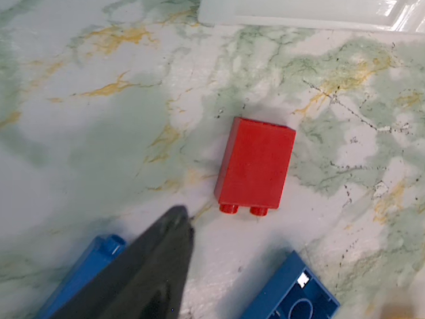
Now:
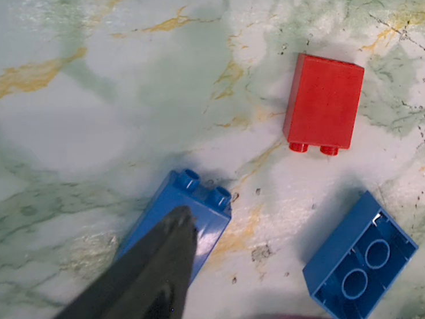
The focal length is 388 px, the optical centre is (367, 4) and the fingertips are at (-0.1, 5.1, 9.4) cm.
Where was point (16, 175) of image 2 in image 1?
out of view
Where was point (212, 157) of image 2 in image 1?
[140, 221]
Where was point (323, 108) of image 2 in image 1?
[255, 170]
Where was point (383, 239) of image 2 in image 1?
[307, 298]
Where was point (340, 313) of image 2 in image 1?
out of view
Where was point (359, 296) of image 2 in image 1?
out of view
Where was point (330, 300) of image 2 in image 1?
out of view
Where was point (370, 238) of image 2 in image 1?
[293, 298]
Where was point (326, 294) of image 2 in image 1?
out of view
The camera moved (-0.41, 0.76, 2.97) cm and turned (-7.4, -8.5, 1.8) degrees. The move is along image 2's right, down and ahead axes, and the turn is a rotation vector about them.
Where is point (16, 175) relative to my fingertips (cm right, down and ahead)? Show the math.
In image 1: out of view, so can't triangulate
Estimated depth ≈ 15.6 cm
Right of the camera ≈ -14.2 cm
Down from the camera ≈ 6.5 cm
From the fingertips = (right, down, depth) - fingertips = (-14.2, 6.5, 15.6) - (-0.1, 5.1, 9.4) = (-14.1, 1.4, 6.2) cm
Between the fingers? no
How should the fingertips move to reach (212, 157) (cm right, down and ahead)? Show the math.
In image 1: (140, 221)
Lens distortion: small, but non-square pixels can throw off triangulation
Estimated depth ≈ 18.4 cm
Right of the camera ≈ -7.4 cm
Down from the camera ≈ 6.8 cm
From the fingertips = (right, down, depth) - fingertips = (-7.4, 6.8, 18.4) - (-0.1, 5.1, 9.4) = (-7.3, 1.7, 9.0) cm
Between the fingers? no
